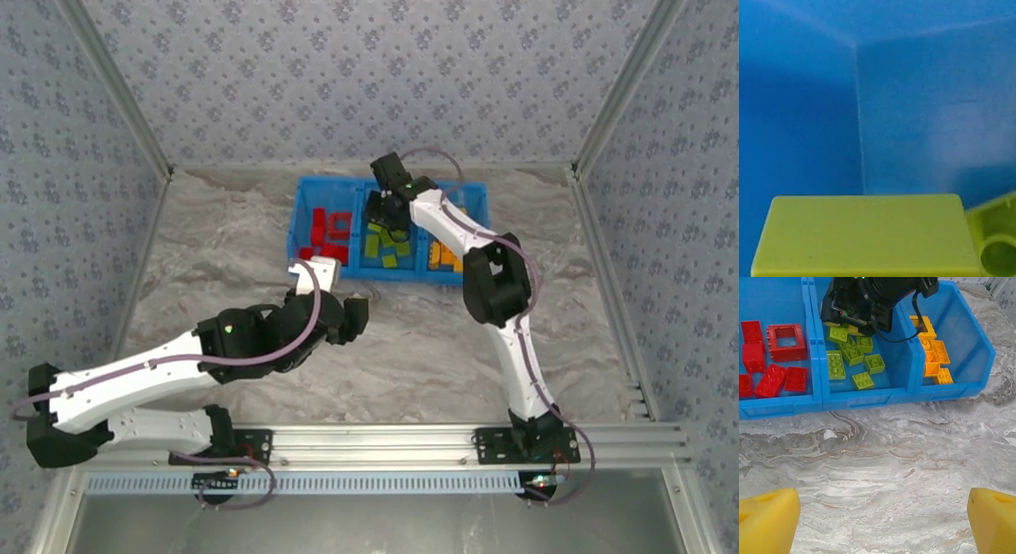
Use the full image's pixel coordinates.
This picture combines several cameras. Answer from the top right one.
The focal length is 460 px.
point [846, 130] depth value (metres)	0.157
distance from camera to point [862, 174] (metres)	0.163
point [941, 59] depth (from camera) (metres)	0.151
point [854, 38] to point [913, 205] dist (metres)	0.094
point [854, 38] vs point [886, 234] farther	point [854, 38]
point [987, 52] depth value (metres)	0.146
